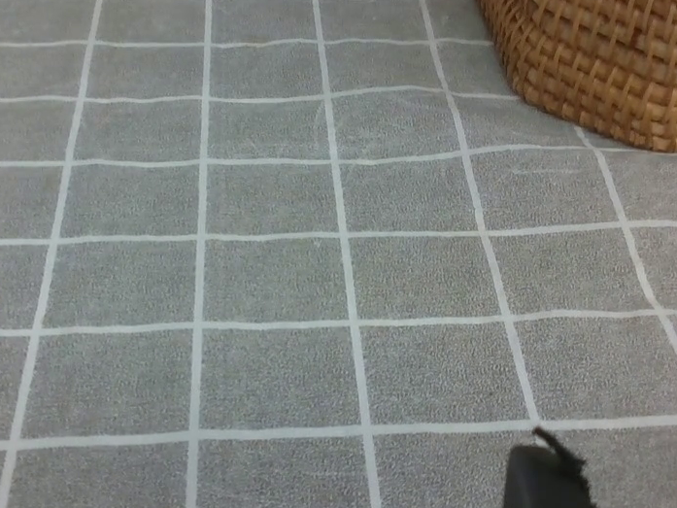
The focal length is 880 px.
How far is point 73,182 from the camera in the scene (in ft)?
0.997

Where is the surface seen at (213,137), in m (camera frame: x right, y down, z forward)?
(-0.047, -0.043, 0.325)

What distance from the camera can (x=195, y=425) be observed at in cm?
23.7

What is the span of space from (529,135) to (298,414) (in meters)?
0.154

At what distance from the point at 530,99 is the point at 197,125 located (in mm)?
129

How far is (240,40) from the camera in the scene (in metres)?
0.372

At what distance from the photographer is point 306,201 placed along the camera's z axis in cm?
30.4

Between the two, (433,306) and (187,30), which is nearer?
(433,306)

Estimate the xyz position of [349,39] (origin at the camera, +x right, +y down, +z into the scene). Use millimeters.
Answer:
(4, -91, 377)

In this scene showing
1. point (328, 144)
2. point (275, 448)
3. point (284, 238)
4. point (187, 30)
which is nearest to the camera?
point (275, 448)

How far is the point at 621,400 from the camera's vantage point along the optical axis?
0.253 metres

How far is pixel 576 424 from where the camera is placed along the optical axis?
24.6cm

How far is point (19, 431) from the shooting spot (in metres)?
0.233

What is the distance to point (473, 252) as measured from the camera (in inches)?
11.44

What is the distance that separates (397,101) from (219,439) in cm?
16.7

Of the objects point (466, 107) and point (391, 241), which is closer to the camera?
point (391, 241)

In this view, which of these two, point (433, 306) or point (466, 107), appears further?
point (466, 107)

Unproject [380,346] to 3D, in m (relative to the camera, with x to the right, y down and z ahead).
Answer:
(0.012, 0.028, 0.261)

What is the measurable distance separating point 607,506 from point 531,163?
0.451 ft

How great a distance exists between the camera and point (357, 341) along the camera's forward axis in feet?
0.858

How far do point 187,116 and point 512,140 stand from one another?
0.403 ft

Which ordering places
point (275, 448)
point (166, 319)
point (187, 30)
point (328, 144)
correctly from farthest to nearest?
1. point (187, 30)
2. point (328, 144)
3. point (166, 319)
4. point (275, 448)
